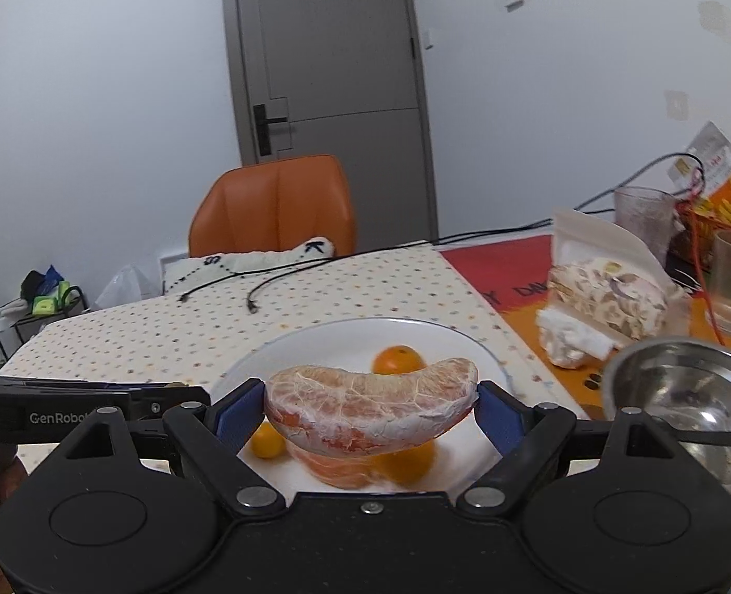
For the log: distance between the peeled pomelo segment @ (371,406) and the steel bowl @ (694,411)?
0.242 meters.

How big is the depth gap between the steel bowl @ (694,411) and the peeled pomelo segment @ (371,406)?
0.069 meters.

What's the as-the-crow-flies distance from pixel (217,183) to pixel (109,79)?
1.095 meters.

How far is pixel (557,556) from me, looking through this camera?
0.040 meters.

